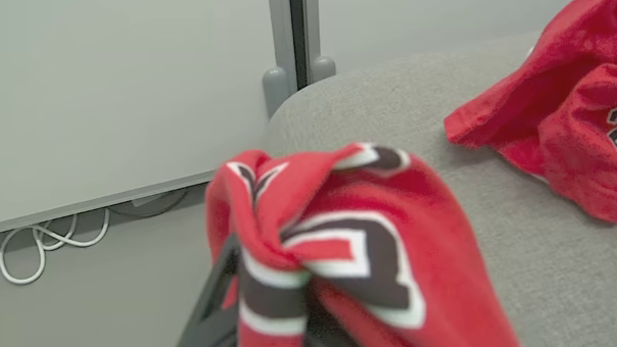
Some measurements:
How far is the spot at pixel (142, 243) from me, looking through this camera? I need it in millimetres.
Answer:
846 mm
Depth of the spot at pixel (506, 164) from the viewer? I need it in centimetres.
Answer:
33.7 cm
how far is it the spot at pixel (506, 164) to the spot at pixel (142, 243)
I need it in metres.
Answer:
0.672 m
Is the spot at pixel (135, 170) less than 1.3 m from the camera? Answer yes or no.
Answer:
yes
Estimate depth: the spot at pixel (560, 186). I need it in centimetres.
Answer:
29.5 cm
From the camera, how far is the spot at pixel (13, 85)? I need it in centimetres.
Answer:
69.1 cm
